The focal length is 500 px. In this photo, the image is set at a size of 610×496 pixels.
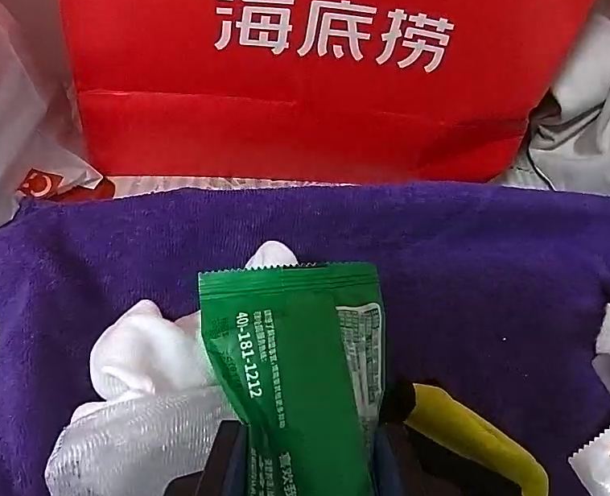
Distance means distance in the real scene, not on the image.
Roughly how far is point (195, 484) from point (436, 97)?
0.623 ft

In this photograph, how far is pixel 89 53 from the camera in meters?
0.188

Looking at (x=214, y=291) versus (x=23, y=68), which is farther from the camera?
(x=23, y=68)

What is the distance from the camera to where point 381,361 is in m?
0.133

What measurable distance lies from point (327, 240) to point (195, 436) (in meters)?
0.115

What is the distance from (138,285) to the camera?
0.610ft

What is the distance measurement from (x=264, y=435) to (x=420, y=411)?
0.197ft

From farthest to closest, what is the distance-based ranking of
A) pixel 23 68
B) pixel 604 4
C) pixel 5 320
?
pixel 604 4 → pixel 23 68 → pixel 5 320

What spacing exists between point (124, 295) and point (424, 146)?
0.509 ft

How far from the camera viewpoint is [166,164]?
0.240 meters

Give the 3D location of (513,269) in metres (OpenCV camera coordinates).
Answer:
(0.106, 0.009, 0.237)

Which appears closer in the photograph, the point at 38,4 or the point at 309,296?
the point at 309,296

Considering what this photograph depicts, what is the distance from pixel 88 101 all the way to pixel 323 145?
0.371 feet

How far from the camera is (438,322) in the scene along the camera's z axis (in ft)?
0.696

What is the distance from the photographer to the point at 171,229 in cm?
18.8

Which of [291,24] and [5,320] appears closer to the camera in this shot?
[5,320]

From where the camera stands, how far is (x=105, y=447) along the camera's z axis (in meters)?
0.100

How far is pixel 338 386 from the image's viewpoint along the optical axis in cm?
12.6

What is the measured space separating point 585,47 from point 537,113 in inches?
2.20

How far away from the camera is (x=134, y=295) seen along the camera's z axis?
7.30 inches

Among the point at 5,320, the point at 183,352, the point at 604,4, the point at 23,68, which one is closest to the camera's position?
the point at 183,352

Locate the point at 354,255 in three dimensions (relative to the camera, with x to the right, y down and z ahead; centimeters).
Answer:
(2.2, 0.3, 21.7)

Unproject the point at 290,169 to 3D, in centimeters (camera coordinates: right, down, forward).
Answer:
(-0.7, -3.9, 24.4)
